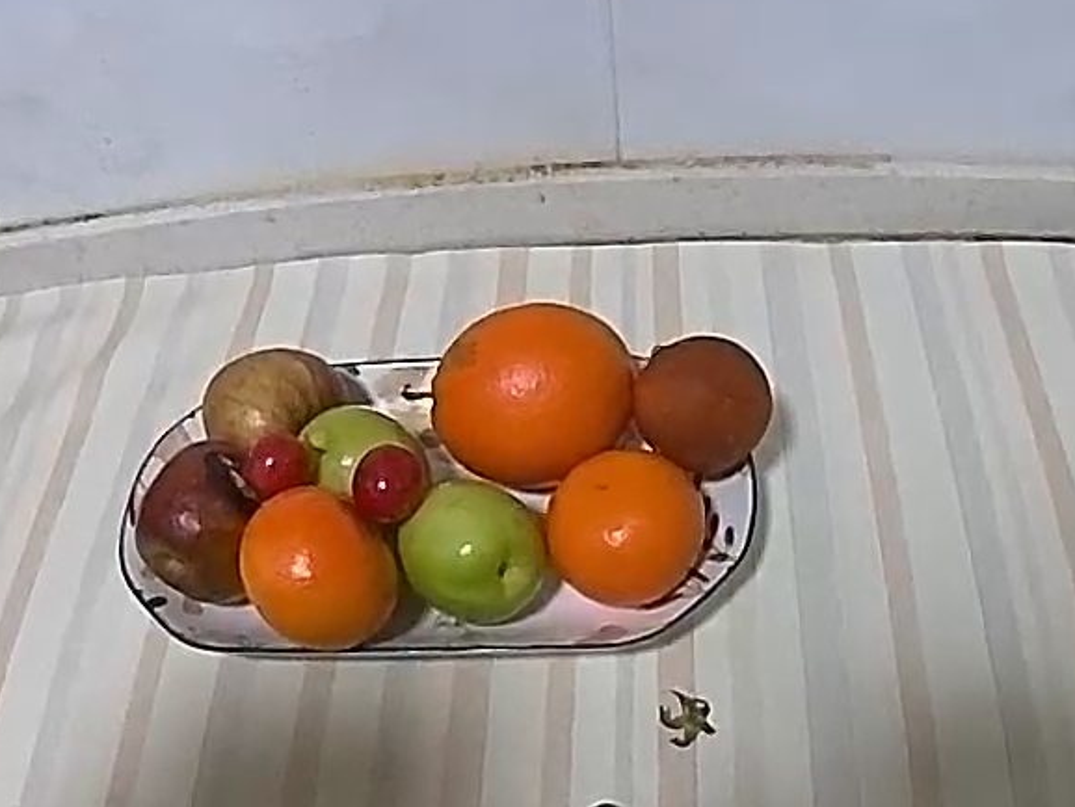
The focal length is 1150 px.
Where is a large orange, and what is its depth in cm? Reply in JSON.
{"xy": [540, 385], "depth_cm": 45.3}
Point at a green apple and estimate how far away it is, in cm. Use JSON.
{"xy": [477, 543], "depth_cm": 42.9}
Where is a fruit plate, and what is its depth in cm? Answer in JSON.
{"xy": [560, 620], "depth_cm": 45.9}
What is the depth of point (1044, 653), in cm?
44.6
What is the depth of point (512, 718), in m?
0.45
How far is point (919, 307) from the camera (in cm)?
56.9
